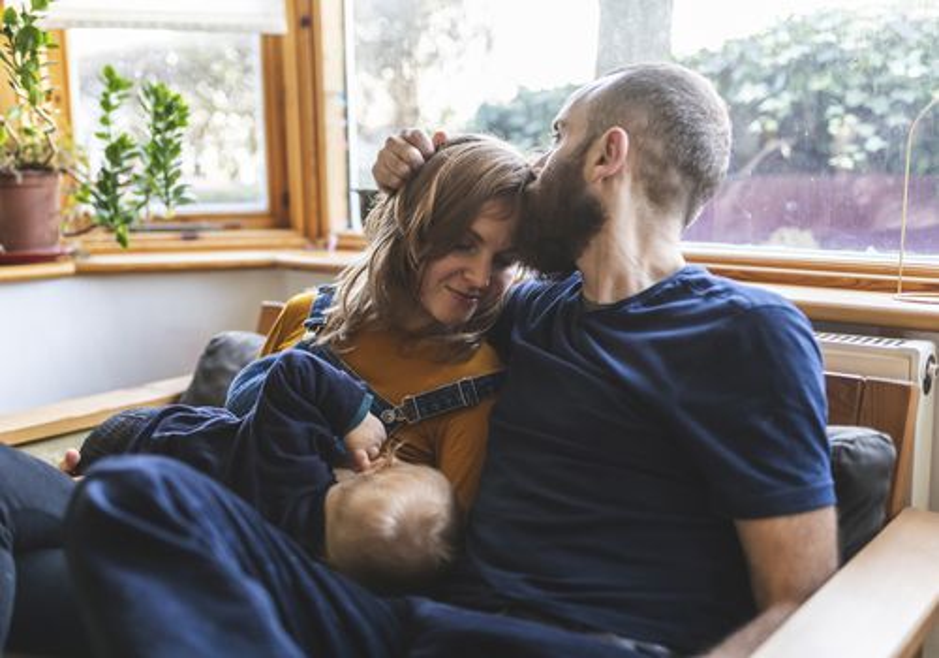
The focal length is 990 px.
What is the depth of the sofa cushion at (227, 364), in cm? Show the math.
Endpoints: (247, 331), (191, 405)
Physical span ≈ 20.5 cm
Span in the image = sqrt((247 - 191)^2 + (405 - 331)^2) = 93 px
Depth = focal length * physical span / span in the image = 990 * 20.5 / 93 = 218.2 cm
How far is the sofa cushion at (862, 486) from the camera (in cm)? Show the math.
Endpoints: (832, 425), (845, 563)
Physical span ≈ 20.1 cm
Span in the image = sqrt((845 - 832)^2 + (563 - 425)^2) = 139 px
Depth = focal length * physical span / span in the image = 990 * 20.1 / 139 = 143.2 cm
